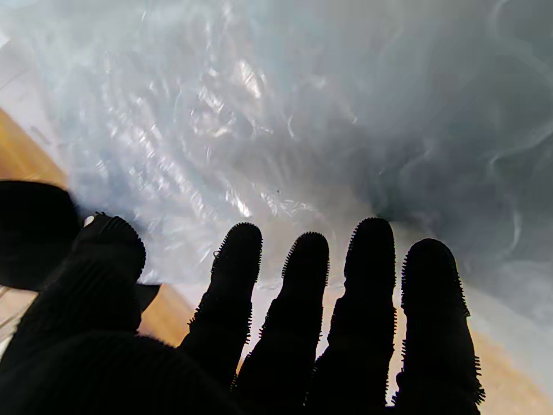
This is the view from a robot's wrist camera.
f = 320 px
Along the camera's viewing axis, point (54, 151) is 77.5cm out.
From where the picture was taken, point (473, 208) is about 10.2cm away.
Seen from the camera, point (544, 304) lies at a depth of 10.7cm.
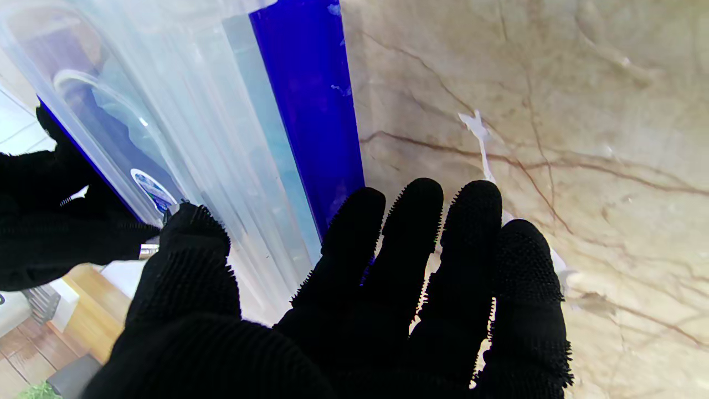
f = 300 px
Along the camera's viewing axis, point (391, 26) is 10.6cm out.
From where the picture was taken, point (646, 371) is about 13.8cm away.
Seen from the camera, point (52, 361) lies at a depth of 39.9cm.
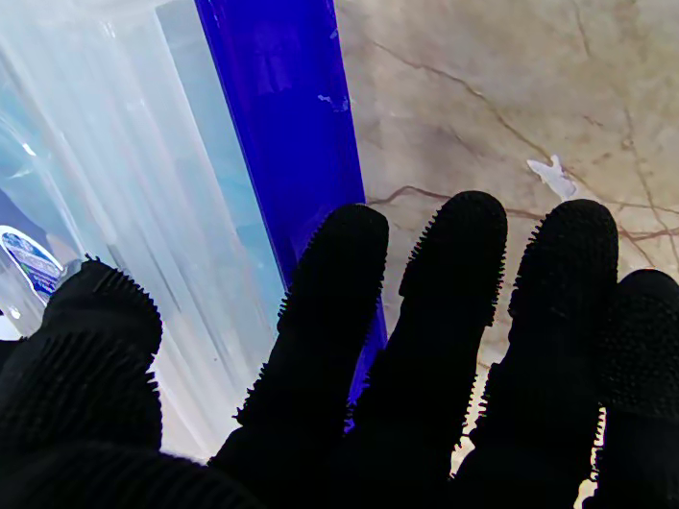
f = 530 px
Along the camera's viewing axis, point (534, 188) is 13.1cm out.
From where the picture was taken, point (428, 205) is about 15.3cm away.
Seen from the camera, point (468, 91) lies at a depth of 12.5cm.
